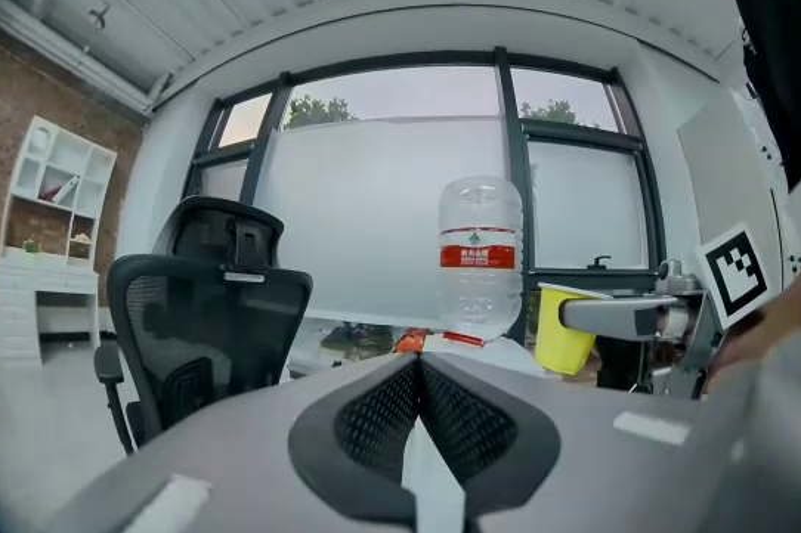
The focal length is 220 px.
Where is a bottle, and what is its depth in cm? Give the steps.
Location: (481, 257)
Opposite edges: (481, 177), (481, 340)
Apparent size = 340 − 177 = 163 px
Real size ≈ 40.9 cm
Depth = focal length × real size ÷ apparent size = 220 × 40.9 ÷ 163 = 55.2 cm
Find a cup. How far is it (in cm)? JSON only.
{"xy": [562, 332], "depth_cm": 17.6}
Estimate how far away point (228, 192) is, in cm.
135.0
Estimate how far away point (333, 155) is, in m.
1.258
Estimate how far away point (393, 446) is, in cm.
8.2
